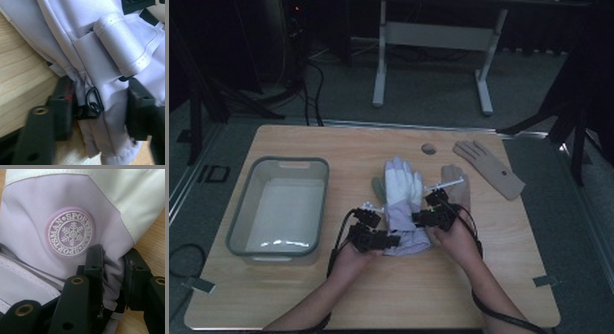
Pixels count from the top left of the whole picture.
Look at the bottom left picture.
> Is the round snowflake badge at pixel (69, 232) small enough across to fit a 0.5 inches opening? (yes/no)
No
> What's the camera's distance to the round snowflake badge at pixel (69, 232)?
The depth of the round snowflake badge at pixel (69, 232) is 3.4 inches.
